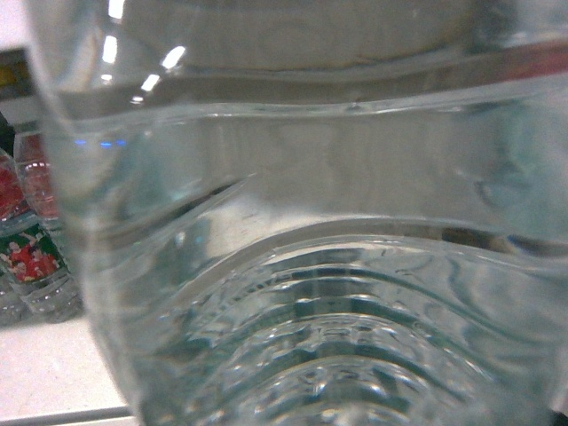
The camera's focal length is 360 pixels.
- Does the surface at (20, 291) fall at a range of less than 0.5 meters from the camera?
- yes
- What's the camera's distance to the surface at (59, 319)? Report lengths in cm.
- approximately 37.1 centimeters
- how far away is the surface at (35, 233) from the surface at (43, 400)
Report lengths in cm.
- approximately 14.6 centimeters
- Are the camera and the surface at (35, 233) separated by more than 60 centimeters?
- no
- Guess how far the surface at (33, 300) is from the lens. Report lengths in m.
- approximately 0.356 meters
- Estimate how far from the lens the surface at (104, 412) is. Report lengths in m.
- approximately 0.281 meters
